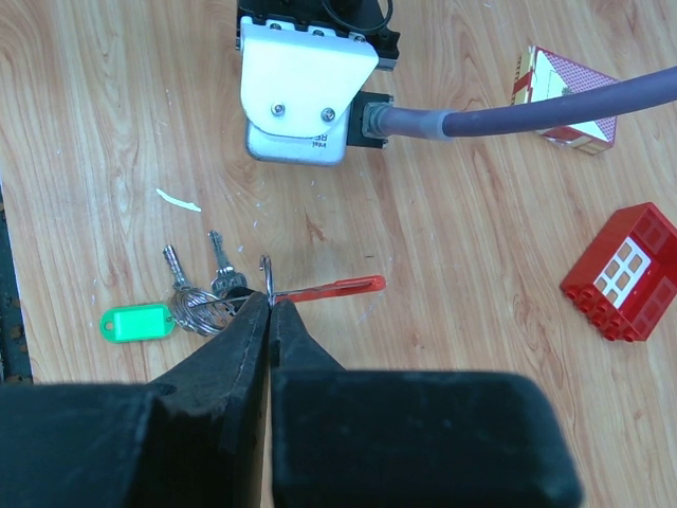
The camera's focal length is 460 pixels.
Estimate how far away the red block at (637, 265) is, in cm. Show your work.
Real span ≈ 10.7 cm
Edge pixels: (593, 324), (670, 223)
Span in the image = √((670 - 593)² + (324 - 223)²) = 127 px
Depth = focal length · real span / span in the image = 460 · 10.7 / 127 = 38.8 cm
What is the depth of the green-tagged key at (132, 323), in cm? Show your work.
Real span ≈ 4.8 cm
Edge pixels: (100, 327), (174, 319)
Span in the image = √((174 - 100)² + (327 - 319)²) = 74 px
Depth = focal length · real span / span in the image = 460 · 4.8 / 74 = 29.8 cm
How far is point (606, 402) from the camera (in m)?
0.371
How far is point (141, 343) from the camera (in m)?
0.300
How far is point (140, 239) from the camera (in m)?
0.310
